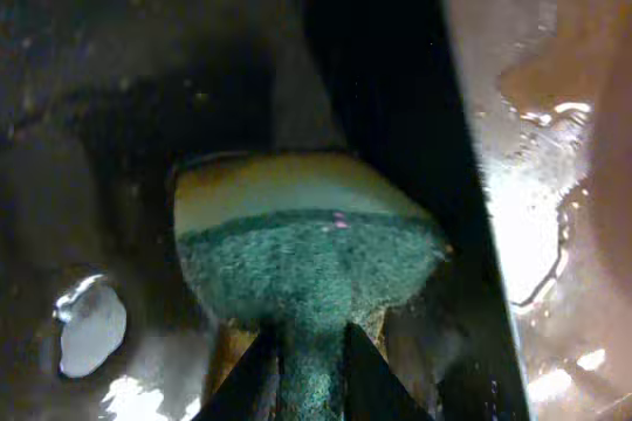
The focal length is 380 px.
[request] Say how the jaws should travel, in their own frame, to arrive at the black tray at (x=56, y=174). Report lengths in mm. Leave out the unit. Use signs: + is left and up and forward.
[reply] (57, 42, 9)
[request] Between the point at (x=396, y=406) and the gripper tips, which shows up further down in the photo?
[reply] The point at (x=396, y=406)
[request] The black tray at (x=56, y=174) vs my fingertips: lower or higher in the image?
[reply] Higher
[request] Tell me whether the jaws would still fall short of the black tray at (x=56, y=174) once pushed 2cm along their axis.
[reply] No
